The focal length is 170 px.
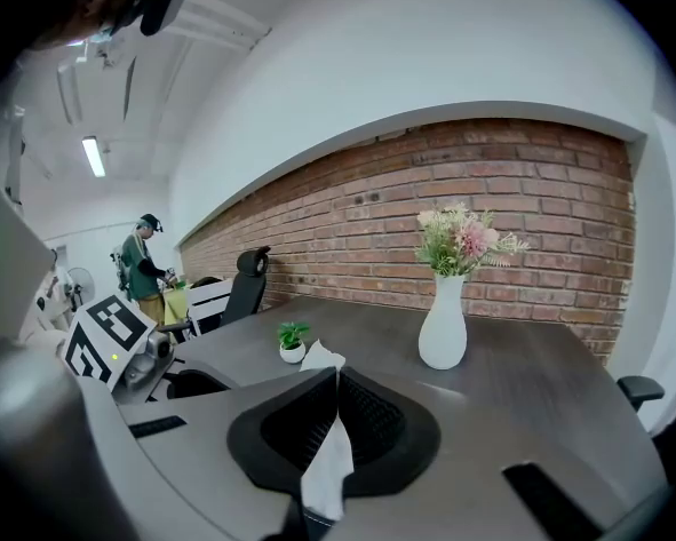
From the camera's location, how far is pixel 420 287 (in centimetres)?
61.3

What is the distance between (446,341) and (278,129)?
41.37 inches

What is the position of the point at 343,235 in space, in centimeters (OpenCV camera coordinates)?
(2.5, -15.8, 76.5)

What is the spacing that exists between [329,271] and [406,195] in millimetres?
479

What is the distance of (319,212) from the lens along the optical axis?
817 mm

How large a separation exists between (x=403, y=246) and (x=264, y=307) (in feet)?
3.559

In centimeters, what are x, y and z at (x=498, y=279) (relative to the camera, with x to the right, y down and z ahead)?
(53.4, 2.2, 45.4)

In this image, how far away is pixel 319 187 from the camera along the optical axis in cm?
79.1

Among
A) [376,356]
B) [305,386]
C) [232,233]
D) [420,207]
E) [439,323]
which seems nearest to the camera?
[305,386]

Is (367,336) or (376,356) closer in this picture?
(376,356)

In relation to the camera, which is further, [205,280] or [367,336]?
[205,280]

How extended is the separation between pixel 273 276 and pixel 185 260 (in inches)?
123.70

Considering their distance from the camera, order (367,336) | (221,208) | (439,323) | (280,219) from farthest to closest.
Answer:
(221,208) > (280,219) > (367,336) > (439,323)

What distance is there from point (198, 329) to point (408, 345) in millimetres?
1356

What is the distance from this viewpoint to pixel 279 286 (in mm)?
1092

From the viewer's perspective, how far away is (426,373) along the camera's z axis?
0.306m

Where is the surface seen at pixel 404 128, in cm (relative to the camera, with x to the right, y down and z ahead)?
(24.4, -53.5, 53.0)

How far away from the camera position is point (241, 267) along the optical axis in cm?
96.2

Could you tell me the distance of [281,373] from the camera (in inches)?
13.66

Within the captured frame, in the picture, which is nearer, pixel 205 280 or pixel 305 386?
pixel 305 386

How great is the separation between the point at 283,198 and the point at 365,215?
0.527 meters

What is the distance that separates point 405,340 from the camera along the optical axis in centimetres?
44.1

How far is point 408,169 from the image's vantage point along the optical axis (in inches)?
22.23
